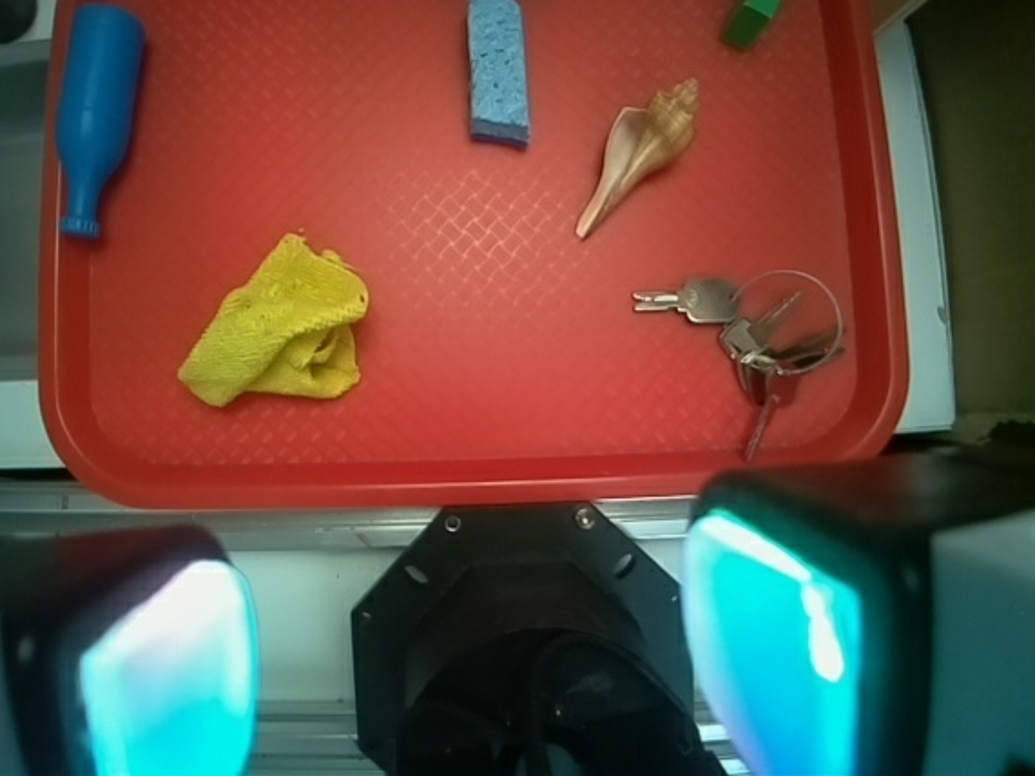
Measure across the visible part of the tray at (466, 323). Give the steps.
True size ≈ 37.7 cm
Edge pixels: (42, 207), (894, 207)
Apparent size = 894 - 42 = 852 px
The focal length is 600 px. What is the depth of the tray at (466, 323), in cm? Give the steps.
Depth = focal length × true size / apparent size = 600 × 37.7 / 852 = 26.5 cm
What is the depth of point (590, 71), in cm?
27.3
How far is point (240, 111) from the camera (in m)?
0.268
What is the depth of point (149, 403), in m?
0.260
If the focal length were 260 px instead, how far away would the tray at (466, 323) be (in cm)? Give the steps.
Depth = focal length × true size / apparent size = 260 × 37.7 / 852 = 11.5 cm
